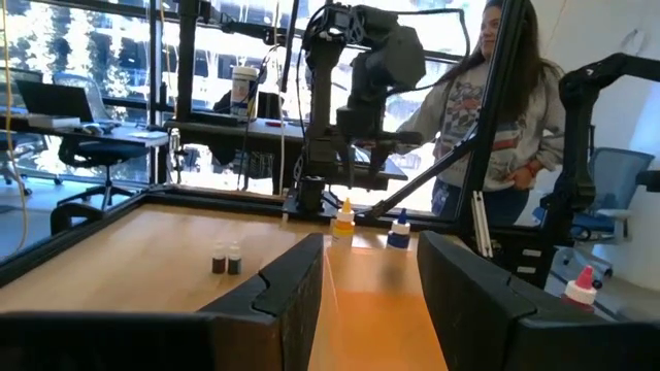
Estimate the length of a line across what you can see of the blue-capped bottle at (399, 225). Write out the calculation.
True span ~ 5.9 cm
Edge pixels: (397, 247), (401, 210)
Span in the image = sqrt((401 - 397)**2 + (247 - 210)**2) = 37 px
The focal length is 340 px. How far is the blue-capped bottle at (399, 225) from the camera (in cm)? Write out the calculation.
Depth = focal length * true span / span in the image = 340 * 5.9 / 37 = 54.2 cm
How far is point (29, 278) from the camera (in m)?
0.416
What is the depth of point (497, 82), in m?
0.714
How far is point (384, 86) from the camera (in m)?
0.473
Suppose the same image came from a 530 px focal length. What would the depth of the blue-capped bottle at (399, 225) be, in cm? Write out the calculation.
Depth = focal length * true span / span in the image = 530 * 5.9 / 37 = 84.5 cm
